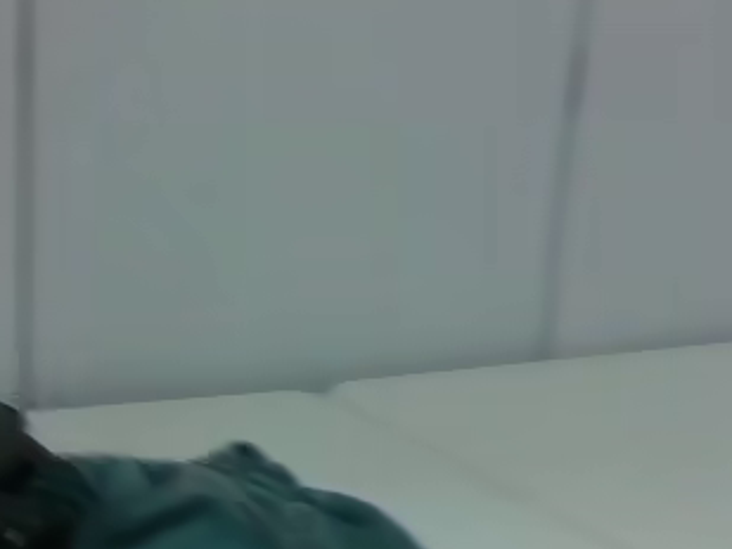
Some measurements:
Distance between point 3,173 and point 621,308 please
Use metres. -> approx 0.467 metres
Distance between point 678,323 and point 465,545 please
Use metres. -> approx 0.463 metres
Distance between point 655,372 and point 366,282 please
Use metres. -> approx 0.228 metres
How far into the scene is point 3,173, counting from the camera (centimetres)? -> That's 80.9 centimetres.
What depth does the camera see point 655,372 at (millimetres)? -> 1026 millimetres or so.
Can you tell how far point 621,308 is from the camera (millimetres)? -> Roughly 1054 millimetres from the viewpoint.
